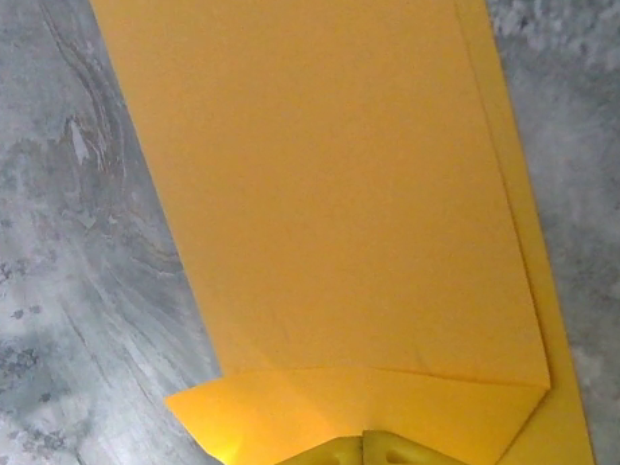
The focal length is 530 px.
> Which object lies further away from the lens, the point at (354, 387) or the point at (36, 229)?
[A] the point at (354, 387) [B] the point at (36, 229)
B
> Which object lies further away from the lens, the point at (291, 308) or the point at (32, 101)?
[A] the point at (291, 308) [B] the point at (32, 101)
B
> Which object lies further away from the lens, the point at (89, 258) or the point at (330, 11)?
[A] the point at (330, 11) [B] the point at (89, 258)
B
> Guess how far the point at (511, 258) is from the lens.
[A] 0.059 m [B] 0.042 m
A
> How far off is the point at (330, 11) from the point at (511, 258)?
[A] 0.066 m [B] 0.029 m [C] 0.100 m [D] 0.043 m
D
